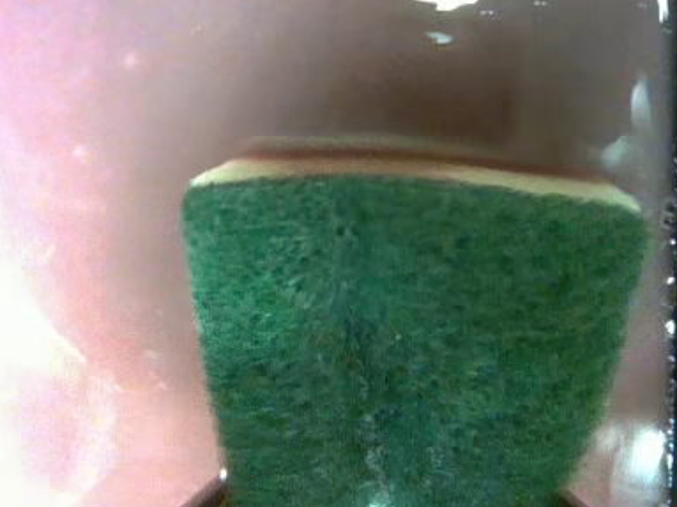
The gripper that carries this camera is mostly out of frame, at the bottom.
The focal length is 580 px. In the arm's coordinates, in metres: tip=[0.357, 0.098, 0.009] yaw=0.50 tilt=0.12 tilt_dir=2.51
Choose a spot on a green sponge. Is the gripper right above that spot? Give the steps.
Green sponge: at (416, 355)
Where the gripper would land: (382, 492)
Offset right in the image ≈ 0.005 m
Offset up in the image ≈ 0.032 m
Image right, in the arm's axes = (cos(yaw), sin(yaw)) = (cos(0.50), sin(0.50)) = (0.878, 0.479)
Image up, in the arm's axes = (-sin(yaw), cos(yaw)) = (-0.479, 0.878)
Move = offset right × image right + offset up × image up = 0.005 × (0.878, 0.479) + 0.032 × (-0.479, 0.878) = (-0.011, 0.030) m
Target = tip + move = (0.357, 0.098) + (-0.011, 0.030) = (0.346, 0.128) m
Distance to move = √((-0.011)² + 0.030²) = 0.032 m
Lined up (within 0.02 m)? 0.032 ≥ 0.02, so no
